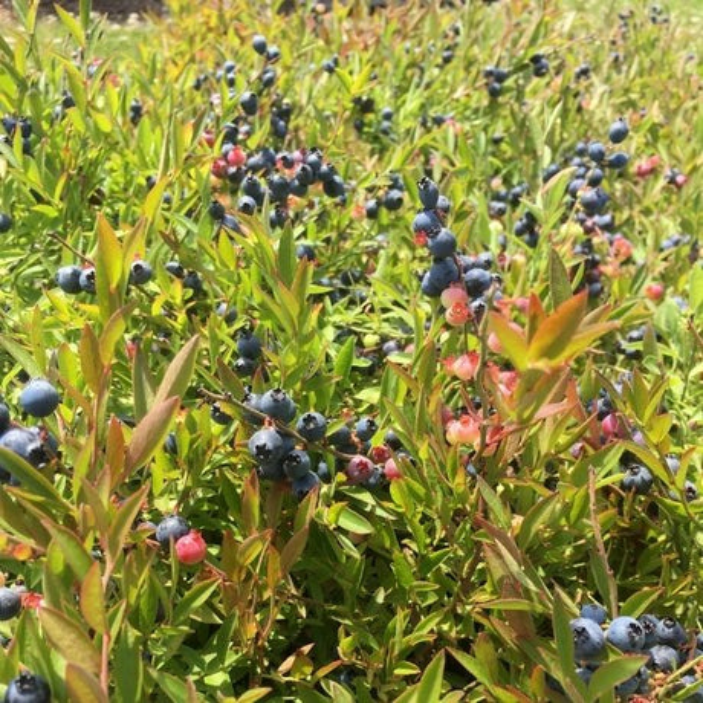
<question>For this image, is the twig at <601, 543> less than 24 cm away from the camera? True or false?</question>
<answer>False</answer>
